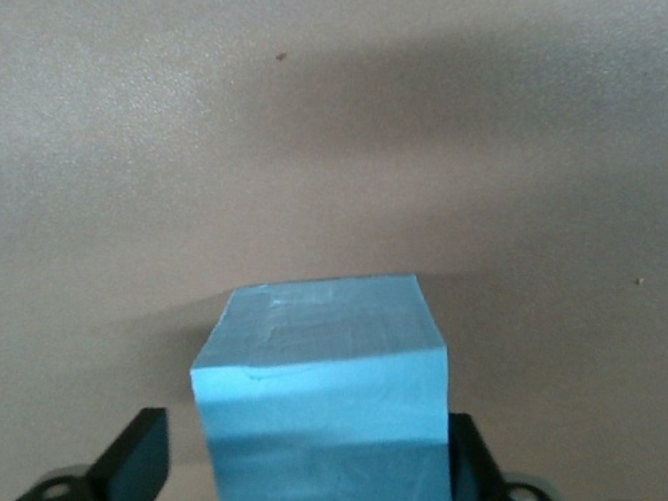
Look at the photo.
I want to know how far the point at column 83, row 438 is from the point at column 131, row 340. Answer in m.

0.044

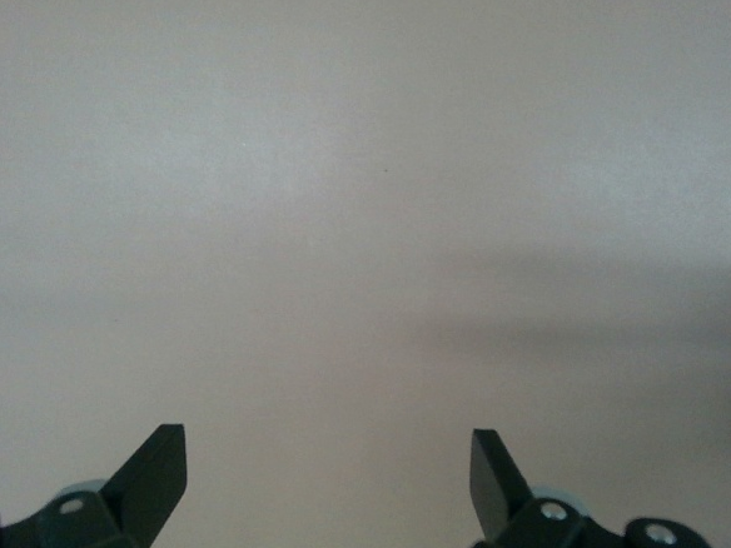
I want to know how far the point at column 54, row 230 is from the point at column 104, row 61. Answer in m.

0.210

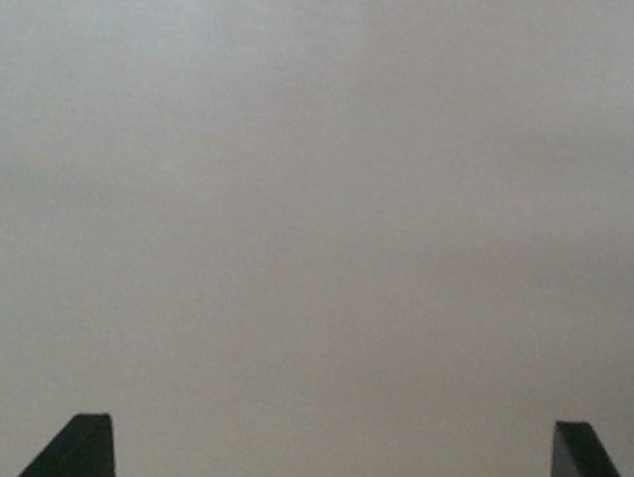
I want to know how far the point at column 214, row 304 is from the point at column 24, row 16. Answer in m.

0.271

